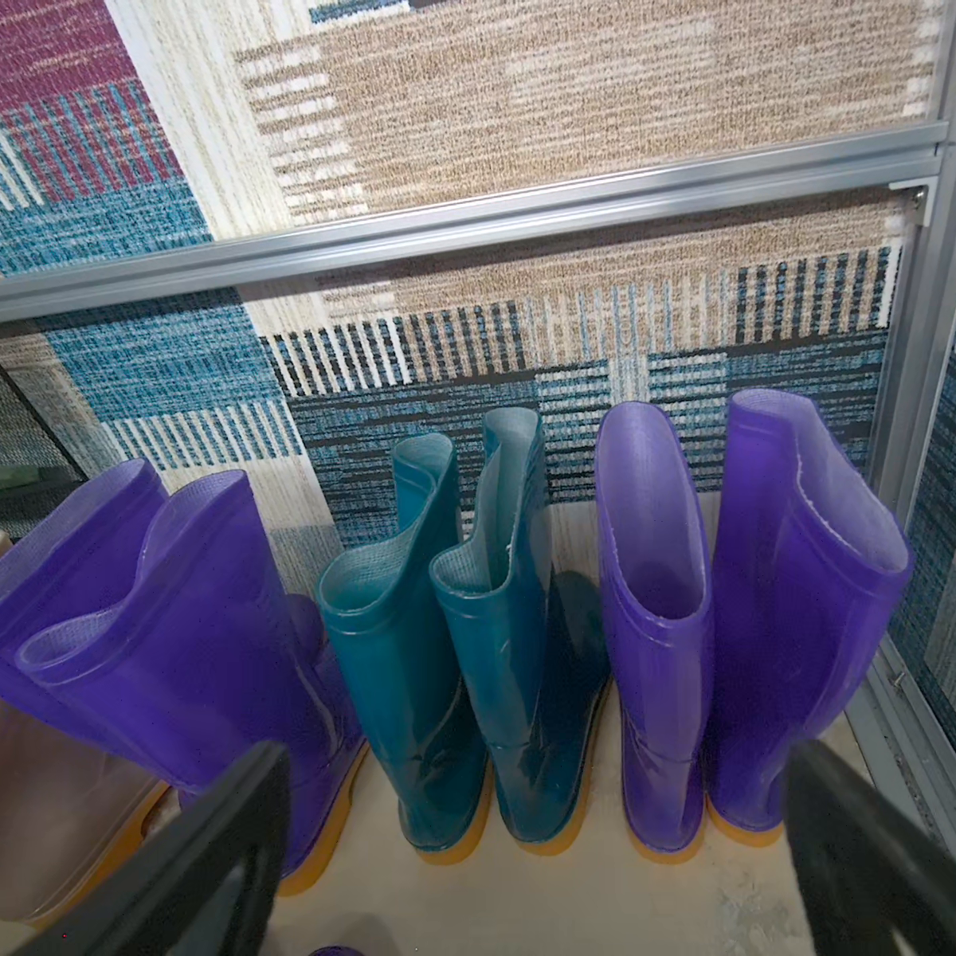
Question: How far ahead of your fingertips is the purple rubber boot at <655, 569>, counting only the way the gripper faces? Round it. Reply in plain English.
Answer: I'd say 13 centimetres.

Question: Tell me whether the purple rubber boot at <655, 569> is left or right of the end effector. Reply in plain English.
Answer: Right!

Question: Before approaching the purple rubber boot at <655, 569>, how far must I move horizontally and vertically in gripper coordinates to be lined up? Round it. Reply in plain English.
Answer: Shift 5 centimetres to the right and 5 centimetres down.

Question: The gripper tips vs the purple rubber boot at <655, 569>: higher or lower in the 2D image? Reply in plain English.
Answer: In the 2D image, the gripper tips appear lower than the purple rubber boot at <655, 569>.

